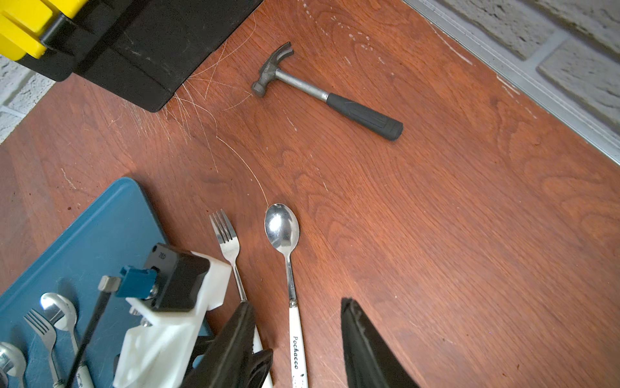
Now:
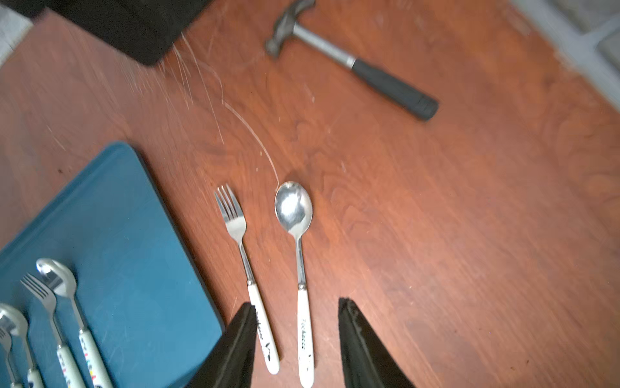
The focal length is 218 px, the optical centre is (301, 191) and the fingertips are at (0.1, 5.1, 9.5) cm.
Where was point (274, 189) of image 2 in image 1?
[264, 211]
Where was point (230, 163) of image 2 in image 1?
[224, 190]
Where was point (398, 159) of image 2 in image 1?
[374, 176]
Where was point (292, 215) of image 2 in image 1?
[280, 234]
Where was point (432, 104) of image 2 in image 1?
[396, 126]
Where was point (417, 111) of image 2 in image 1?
[385, 133]
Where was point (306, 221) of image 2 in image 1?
[294, 239]
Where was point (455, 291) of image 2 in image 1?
[438, 297]
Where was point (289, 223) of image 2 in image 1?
[278, 242]
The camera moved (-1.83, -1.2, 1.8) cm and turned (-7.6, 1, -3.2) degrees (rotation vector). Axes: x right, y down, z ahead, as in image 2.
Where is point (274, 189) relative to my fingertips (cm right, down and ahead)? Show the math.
In image 1: (264, 211)
Lens distortion: small
Corrected for the turn = (264, 211) rotated by (7.6, -1, 3.2) degrees = (260, 180)
Disparity in x = 260 - 274 = -14 px
Pixels from centre = 260 - 301 = -41 px
Depth = (focal length * move right - pixels from centre * move ahead) / disparity = (218 * (-1.83) - (-41) * 1.8) / (-14) = (-398.94 - (-73.8)) / (-14) = -325.14 / (-14) = 23.2 cm
Right of the camera = (x - centre x) * depth / focal length = (274 - 301) * 23.2 / 218 = -2.9 cm
Down from the camera = (y - centre y) * depth / focal length = (189 - 191) * 23.2 / 218 = -0.2 cm
Offset = (right, down, depth) - fingertips = (-2.9, -0.2, 23.2) - (0.1, 5.1, 9.5) = (-3.0, -5.3, 13.7) cm
If I closed now, would that point be between the fingertips? no
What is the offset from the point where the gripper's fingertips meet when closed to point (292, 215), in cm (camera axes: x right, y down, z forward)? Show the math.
In image 1: (280, 234)
Lens distortion: small
Corrected for the turn = (280, 234) rotated by (7.6, -1, 3.2) degrees = (275, 203)
Disparity in x = 275 - 292 = -17 px
Pixels from centre = 275 - 301 = -26 px
Depth = (focal length * move right - pixels from centre * move ahead) / disparity = (218 * (-1.83) - (-26) * 1.8) / (-17) = (-398.94 - (-46.8)) / (-17) = -352.14 / (-17) = 20.7 cm
Right of the camera: about -0.9 cm
Down from the camera: about 2.1 cm
Offset = (right, down, depth) - fingertips = (-0.9, 2.1, 20.7) - (0.1, 5.1, 9.5) = (-1.0, -3.0, 11.2) cm
If I closed now, would that point be between the fingertips? no
